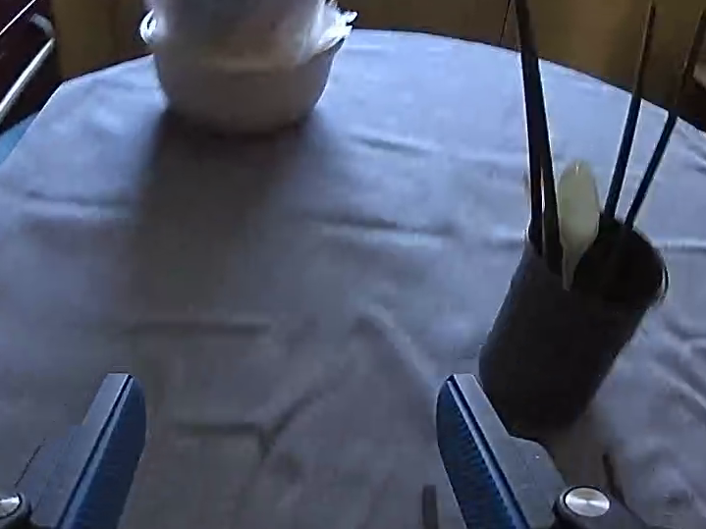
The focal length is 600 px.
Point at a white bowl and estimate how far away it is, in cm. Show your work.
Position in the image: (229, 96)
Opposite edges: (156, 70), (325, 85)
Apparent size = sqrt((325 - 156)^2 + (85 - 70)^2) = 170 px
Physical size: about 14.8 cm
Depth = focal length * physical size / apparent size = 600 * 14.8 / 170 = 52.2 cm
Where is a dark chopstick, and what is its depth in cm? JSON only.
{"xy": [632, 114], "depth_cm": 29.3}
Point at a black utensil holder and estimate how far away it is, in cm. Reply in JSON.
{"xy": [551, 348], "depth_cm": 27.9}
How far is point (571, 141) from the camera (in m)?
0.57
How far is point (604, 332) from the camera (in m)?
0.26
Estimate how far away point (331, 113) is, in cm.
57.3
